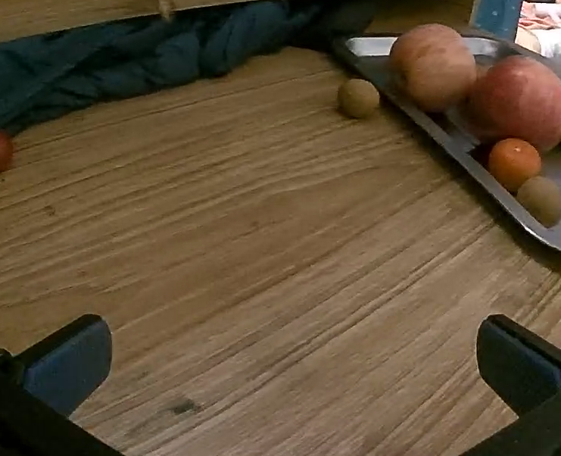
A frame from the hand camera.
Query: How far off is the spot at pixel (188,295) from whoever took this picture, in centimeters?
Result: It's about 23.0 centimeters away.
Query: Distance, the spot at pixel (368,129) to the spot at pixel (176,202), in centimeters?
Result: roughly 15.0 centimeters
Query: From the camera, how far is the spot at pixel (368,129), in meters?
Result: That's 0.367 meters.
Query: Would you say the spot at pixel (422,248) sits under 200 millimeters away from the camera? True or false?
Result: false
